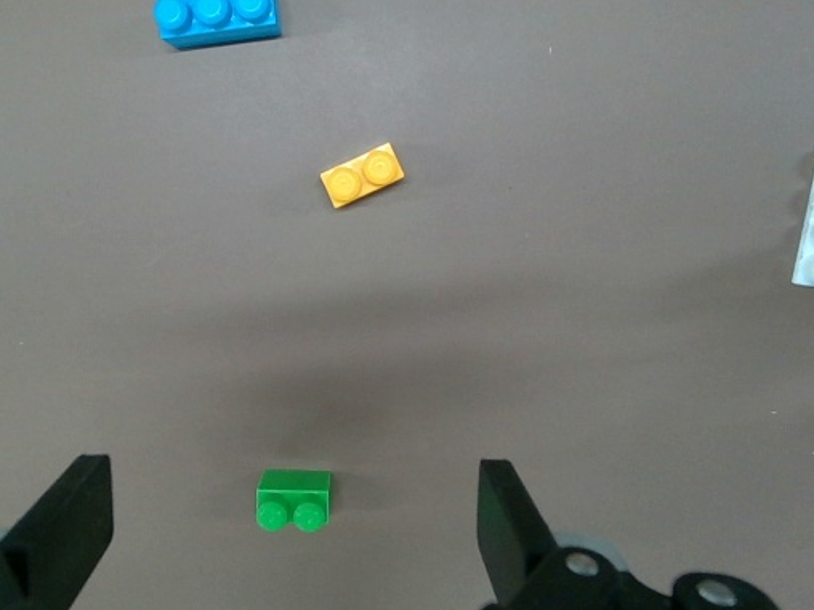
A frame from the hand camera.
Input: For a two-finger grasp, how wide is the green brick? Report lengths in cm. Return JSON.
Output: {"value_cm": 6.2}
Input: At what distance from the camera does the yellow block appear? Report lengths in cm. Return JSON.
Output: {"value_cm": 50.2}
